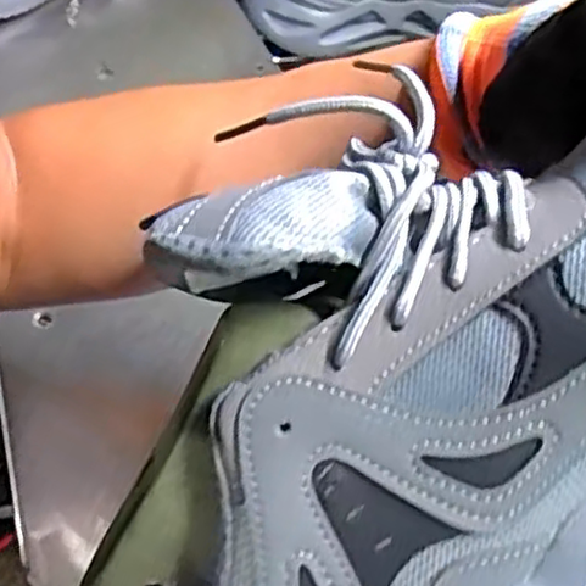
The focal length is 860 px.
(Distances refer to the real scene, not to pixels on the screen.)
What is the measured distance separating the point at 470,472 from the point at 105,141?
0.697ft

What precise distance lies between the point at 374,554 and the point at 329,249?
8.4 cm

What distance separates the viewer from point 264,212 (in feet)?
0.693

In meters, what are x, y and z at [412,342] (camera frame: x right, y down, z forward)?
(0.031, 0.013, 0.228)

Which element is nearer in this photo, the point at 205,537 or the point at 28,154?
the point at 205,537

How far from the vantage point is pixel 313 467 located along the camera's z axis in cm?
23.0

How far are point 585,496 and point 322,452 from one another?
6.8 cm

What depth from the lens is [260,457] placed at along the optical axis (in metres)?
0.230

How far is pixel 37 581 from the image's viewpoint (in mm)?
374

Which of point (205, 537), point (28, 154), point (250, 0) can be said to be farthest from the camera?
point (250, 0)

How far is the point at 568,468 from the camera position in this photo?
0.742 feet

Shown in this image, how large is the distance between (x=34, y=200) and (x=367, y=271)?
0.611 feet

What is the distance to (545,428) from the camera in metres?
0.222

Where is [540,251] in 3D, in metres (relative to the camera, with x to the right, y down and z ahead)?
(0.063, -0.011, 0.223)

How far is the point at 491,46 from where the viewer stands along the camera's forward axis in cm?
28.4

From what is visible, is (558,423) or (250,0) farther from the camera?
(250,0)

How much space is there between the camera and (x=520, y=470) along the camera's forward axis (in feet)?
0.738

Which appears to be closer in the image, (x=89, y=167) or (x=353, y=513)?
(x=353, y=513)

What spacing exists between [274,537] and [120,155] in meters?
0.190

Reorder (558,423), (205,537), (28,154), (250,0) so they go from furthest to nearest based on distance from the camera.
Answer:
(250,0), (28,154), (205,537), (558,423)

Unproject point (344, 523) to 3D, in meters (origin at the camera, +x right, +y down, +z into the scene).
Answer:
(0.013, 0.060, 0.233)

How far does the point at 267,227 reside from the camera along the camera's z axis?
0.208 m

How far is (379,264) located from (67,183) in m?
0.182
